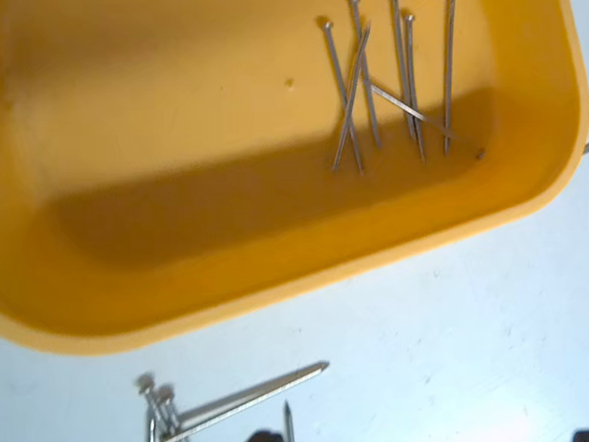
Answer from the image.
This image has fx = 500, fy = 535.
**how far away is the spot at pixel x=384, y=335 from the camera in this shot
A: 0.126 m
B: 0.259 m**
B

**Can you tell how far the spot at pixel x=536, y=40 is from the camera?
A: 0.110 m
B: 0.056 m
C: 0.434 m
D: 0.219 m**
D

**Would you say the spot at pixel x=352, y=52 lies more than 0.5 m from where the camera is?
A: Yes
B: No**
B

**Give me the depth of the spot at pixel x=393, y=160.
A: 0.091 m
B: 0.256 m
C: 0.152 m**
B

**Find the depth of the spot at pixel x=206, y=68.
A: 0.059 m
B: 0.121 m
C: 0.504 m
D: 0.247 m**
D

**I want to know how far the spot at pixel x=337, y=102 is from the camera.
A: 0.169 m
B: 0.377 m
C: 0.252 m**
C

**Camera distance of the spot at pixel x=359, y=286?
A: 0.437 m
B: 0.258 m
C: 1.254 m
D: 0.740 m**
B

